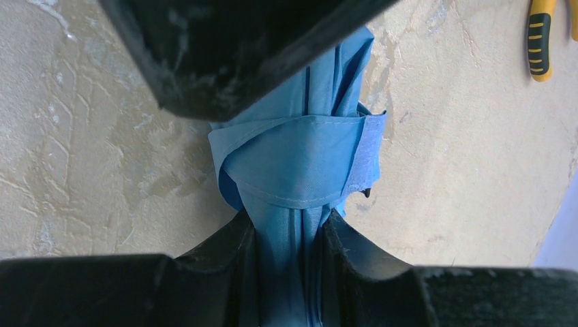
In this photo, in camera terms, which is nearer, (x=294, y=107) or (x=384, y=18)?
(x=294, y=107)

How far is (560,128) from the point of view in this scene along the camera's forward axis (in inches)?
13.15

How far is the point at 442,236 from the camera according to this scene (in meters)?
0.283

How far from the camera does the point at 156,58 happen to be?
4.2 cm

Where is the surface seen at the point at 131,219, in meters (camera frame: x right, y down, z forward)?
(-0.079, 0.025, 0.144)

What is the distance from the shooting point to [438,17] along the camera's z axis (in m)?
0.198

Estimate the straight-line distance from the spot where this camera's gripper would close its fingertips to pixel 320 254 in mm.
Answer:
45

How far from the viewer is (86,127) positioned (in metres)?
0.124

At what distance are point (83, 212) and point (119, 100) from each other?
5.3 cm

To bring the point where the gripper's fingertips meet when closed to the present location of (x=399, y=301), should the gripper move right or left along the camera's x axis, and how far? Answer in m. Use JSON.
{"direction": "right", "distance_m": 0.018}

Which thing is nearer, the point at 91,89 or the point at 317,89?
the point at 317,89

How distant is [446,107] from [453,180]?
7.1cm

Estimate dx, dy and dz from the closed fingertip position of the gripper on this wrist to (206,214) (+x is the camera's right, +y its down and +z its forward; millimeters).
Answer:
(-46, -1, 13)

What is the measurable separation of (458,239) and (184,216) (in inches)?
10.63

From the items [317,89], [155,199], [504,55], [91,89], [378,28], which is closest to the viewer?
[317,89]

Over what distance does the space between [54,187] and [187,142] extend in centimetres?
5.7

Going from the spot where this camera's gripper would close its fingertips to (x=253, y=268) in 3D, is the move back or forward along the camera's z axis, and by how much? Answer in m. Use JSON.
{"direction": "back", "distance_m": 0.041}

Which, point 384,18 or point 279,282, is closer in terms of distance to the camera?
point 279,282

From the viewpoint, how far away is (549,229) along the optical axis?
417 mm

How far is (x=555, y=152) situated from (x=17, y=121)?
476 millimetres

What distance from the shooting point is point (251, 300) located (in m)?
0.101

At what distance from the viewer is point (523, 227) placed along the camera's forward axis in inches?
14.54

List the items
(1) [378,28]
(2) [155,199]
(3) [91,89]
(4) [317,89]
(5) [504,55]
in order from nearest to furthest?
(4) [317,89] < (3) [91,89] < (2) [155,199] < (1) [378,28] < (5) [504,55]

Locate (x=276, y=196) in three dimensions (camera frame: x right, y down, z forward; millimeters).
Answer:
(-6, 9, 96)

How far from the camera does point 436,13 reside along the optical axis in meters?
0.196

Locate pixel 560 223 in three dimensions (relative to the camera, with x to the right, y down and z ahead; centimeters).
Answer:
(38.7, 8.1, 42.7)

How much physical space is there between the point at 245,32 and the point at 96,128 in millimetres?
118
